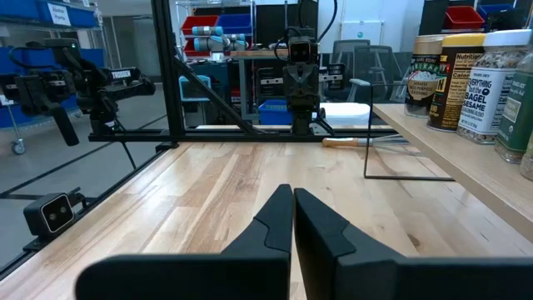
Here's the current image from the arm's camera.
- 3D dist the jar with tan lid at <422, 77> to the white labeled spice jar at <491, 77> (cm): 11.8
